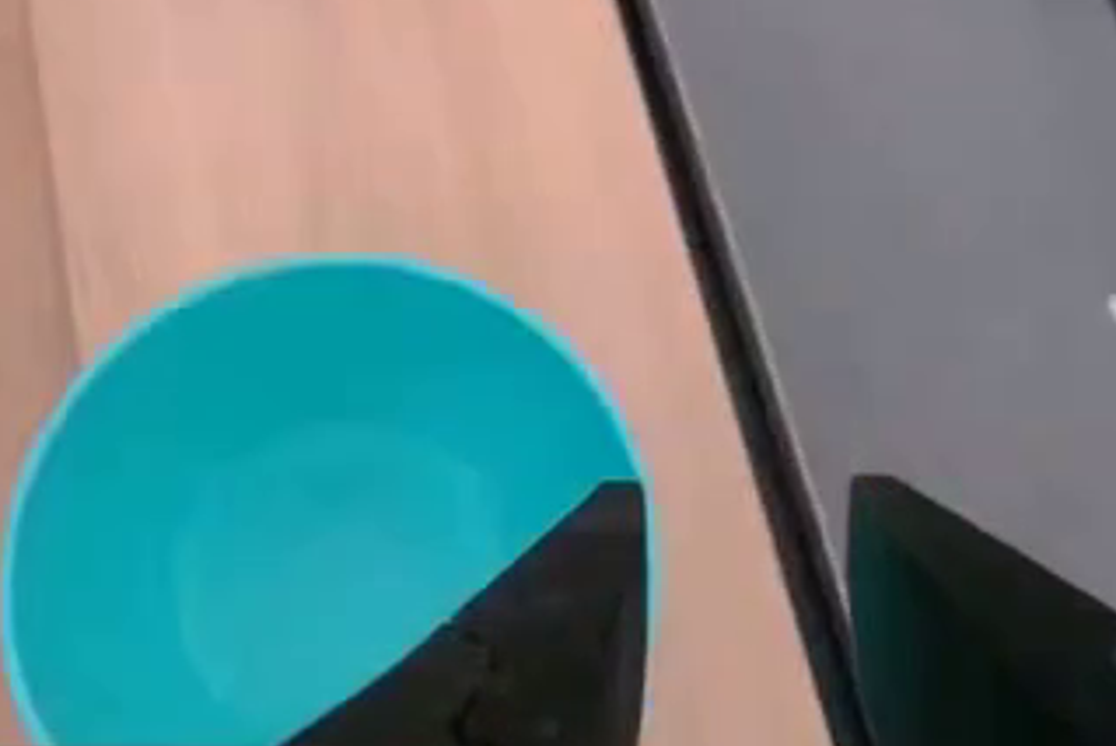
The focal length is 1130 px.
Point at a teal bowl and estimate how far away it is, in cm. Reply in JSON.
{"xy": [334, 432], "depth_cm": 31.6}
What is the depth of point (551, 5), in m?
0.412
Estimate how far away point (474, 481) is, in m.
0.321
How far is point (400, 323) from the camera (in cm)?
29.8
